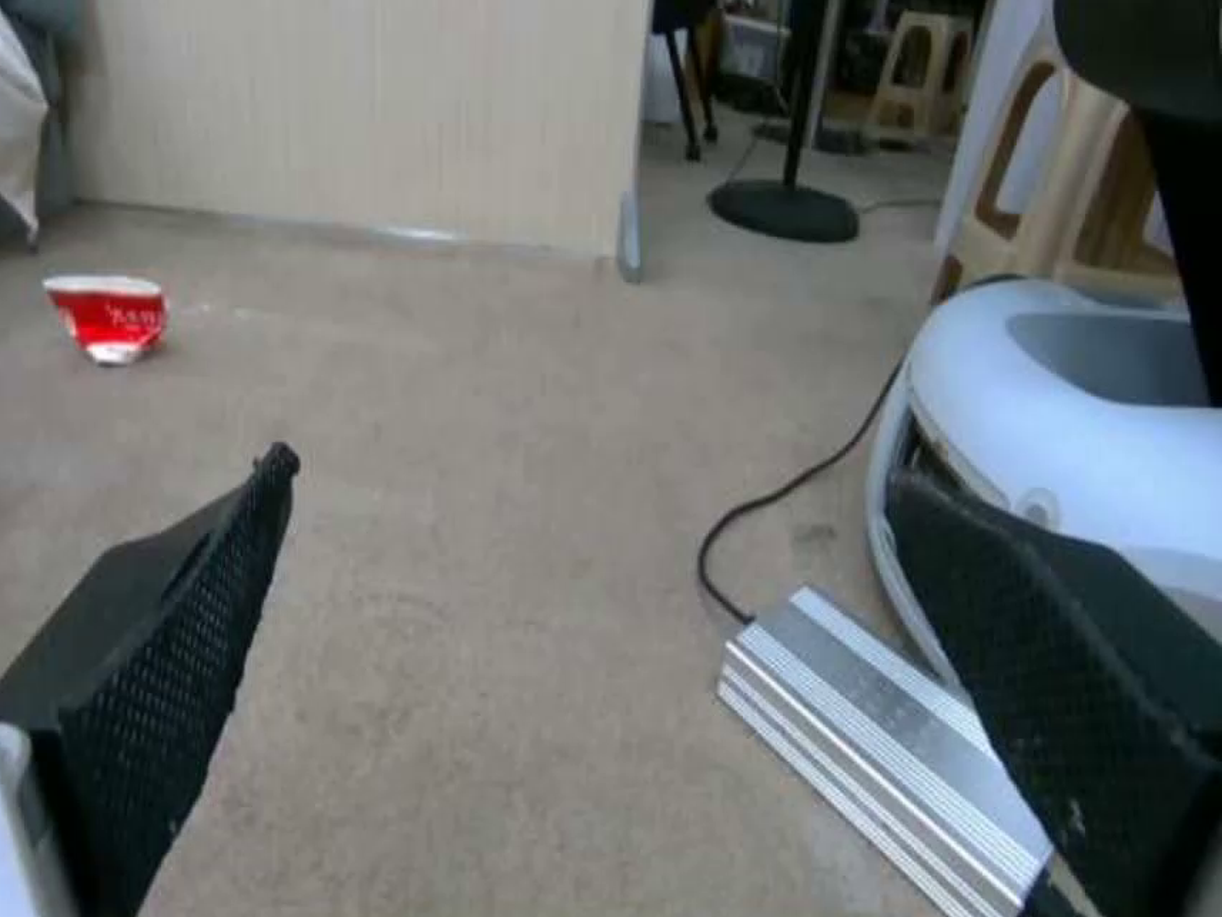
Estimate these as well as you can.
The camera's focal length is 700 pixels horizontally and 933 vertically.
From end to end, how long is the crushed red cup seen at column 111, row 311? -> around 0.13 meters
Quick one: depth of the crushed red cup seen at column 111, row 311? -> 0.95 meters, roughly.
